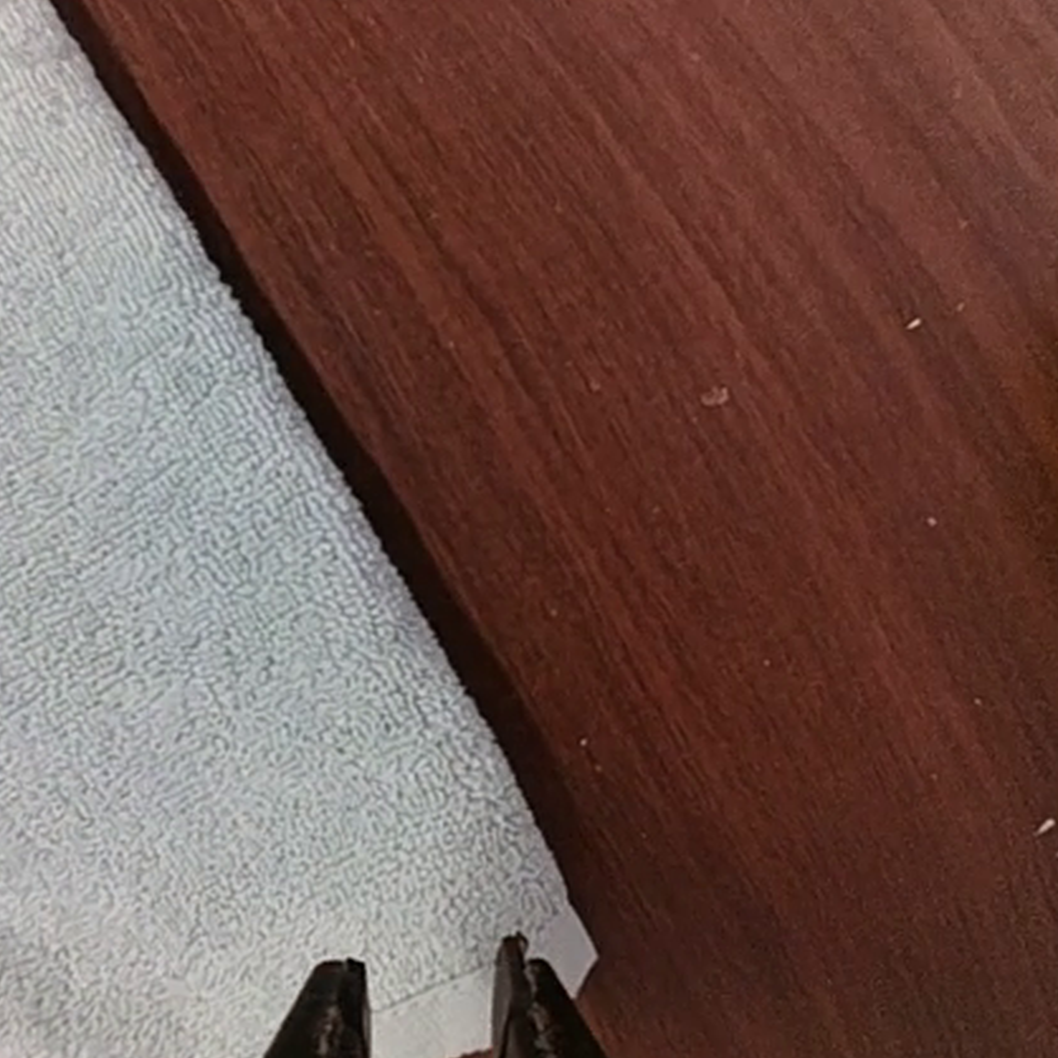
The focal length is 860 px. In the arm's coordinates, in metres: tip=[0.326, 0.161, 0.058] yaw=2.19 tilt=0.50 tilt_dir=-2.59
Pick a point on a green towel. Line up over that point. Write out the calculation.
Green towel: pixel (29, 570)
Where the gripper would land: (425, 896)
Gap right in the image: about -0.067 m
Gap up in the image: about 0.055 m
Image right, in the arm's axes = (cos(yaw), sin(yaw)) = (cos(2.19), sin(2.19)) = (-0.580, 0.814)
Image up, in the arm's axes = (-sin(yaw), cos(yaw)) = (-0.814, -0.580)
Move = gap right * image right + gap up * image up = -0.067 * (-0.580, 0.814) + 0.055 * (-0.814, -0.580) = (-0.006, -0.086) m
Goal = tip + move = (0.326, 0.161) + (-0.006, -0.086) = (0.320, 0.075) m
Length of the move = sqrt((-0.006)^2 + (-0.086)^2) = 0.086 m
Lined up before moving (within 0.02 m)? 0.086 >= 0.02, so no
